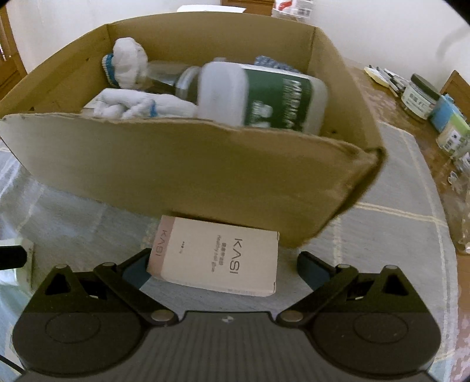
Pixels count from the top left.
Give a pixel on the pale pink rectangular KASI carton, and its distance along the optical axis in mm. (x=216, y=257), 117 millimetres
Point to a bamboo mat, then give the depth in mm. The camera can't see the bamboo mat from here.
